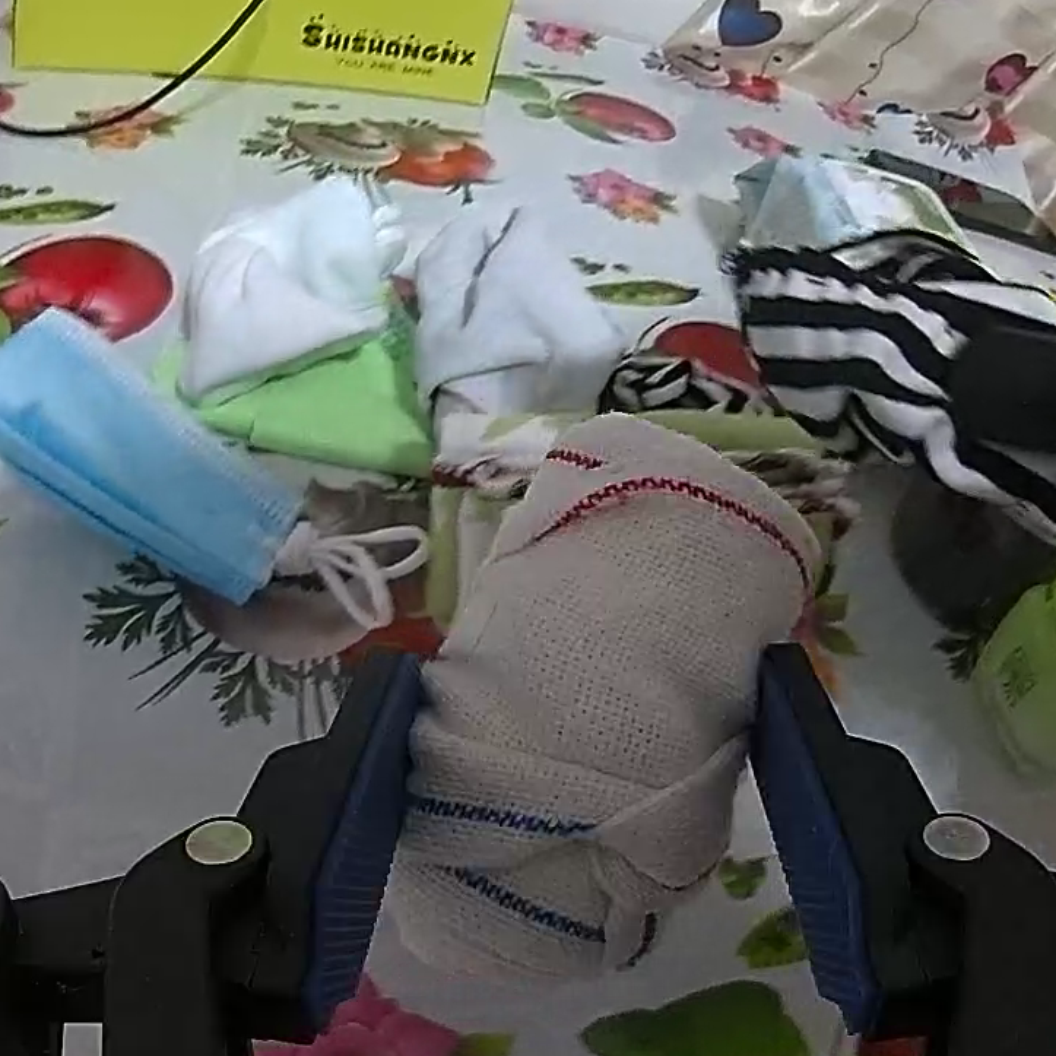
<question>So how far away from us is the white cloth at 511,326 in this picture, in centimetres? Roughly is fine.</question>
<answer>~25 cm</answer>
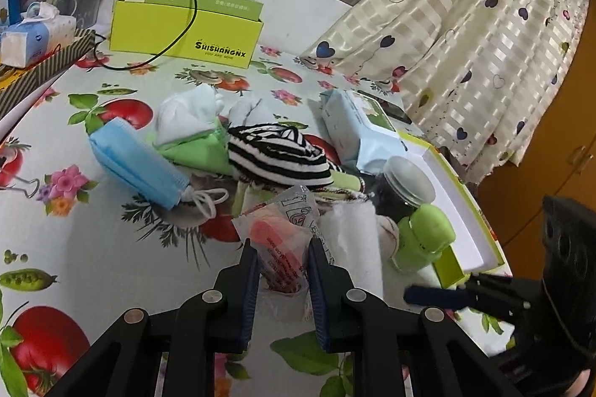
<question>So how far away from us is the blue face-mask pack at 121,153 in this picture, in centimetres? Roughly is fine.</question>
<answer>~16 cm</answer>
